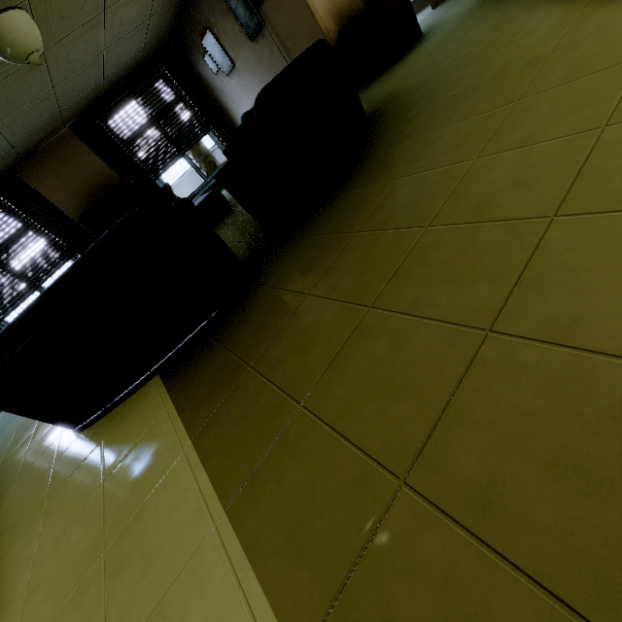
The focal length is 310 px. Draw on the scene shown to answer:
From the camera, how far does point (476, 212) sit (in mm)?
1324

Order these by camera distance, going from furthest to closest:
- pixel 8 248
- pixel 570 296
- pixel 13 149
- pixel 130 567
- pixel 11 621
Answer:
1. pixel 8 248
2. pixel 13 149
3. pixel 11 621
4. pixel 130 567
5. pixel 570 296

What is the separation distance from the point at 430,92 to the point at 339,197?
1388 millimetres

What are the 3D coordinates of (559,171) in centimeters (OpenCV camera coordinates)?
(95, -53, 118)

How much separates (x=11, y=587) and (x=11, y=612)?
0.21 metres

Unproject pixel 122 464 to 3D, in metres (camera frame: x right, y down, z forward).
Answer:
(-1.08, 0.88, 1.78)

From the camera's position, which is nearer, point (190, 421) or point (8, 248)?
point (190, 421)

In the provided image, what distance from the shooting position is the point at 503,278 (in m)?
1.02

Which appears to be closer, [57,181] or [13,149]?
[13,149]

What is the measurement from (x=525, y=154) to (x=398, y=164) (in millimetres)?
904

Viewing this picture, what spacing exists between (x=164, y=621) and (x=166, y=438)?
821 millimetres

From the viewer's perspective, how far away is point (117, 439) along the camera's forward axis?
6.70ft

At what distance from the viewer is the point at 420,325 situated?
111 centimetres

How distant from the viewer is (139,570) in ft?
3.83

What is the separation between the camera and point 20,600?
1.52 metres

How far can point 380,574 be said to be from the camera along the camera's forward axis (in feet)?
2.32

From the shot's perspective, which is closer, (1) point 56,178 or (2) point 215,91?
(1) point 56,178

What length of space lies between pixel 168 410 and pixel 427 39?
5.75m

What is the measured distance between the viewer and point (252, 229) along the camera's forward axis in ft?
11.4

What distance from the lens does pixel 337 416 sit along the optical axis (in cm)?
107

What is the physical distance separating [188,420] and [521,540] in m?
1.50

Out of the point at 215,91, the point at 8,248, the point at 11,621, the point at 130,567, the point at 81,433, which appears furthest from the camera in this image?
the point at 215,91

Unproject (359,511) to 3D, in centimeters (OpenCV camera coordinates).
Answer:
(13, 53, 82)
